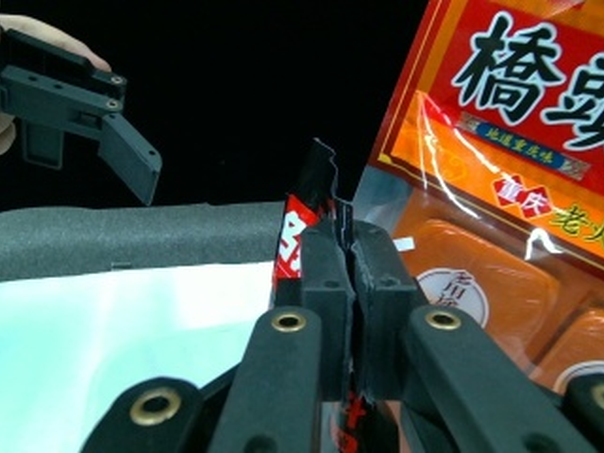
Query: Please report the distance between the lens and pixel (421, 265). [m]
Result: 0.172 m.
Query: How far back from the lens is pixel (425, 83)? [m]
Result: 0.163 m.
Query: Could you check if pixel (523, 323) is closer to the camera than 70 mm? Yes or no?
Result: No.
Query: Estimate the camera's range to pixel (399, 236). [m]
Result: 0.177 m.
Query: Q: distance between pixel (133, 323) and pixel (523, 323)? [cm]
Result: 27.0 cm.
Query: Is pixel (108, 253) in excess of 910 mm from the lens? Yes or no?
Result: Yes.
